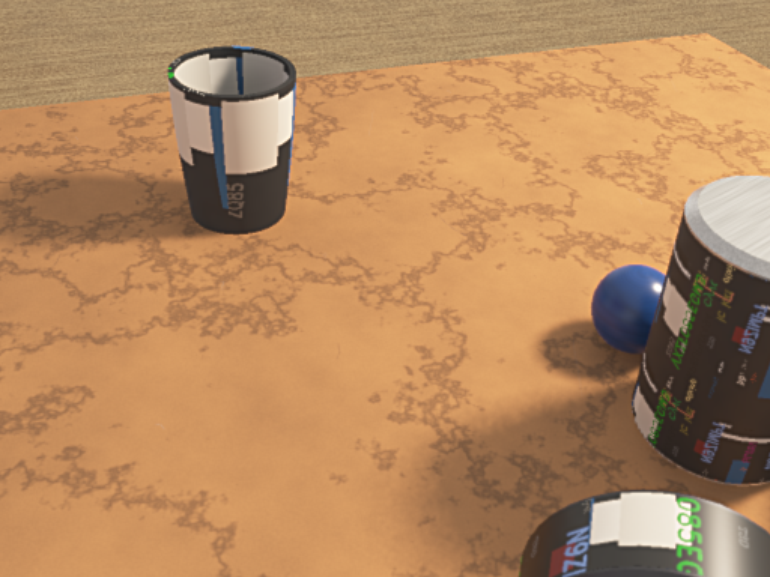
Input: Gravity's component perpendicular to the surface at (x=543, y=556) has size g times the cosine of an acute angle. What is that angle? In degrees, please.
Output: 61
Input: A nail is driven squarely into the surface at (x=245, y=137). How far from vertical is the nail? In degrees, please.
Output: 87
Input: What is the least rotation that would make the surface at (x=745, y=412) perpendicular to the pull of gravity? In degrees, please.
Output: 90
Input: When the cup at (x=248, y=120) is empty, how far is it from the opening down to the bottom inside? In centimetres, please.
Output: 7.7
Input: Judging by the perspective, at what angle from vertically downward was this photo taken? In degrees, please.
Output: 52
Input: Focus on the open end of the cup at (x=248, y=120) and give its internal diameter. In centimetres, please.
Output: 5.8
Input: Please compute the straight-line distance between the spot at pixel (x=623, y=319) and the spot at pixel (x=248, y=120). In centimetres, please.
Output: 20.6
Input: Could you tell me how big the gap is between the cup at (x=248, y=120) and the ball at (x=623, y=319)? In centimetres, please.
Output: 17.8
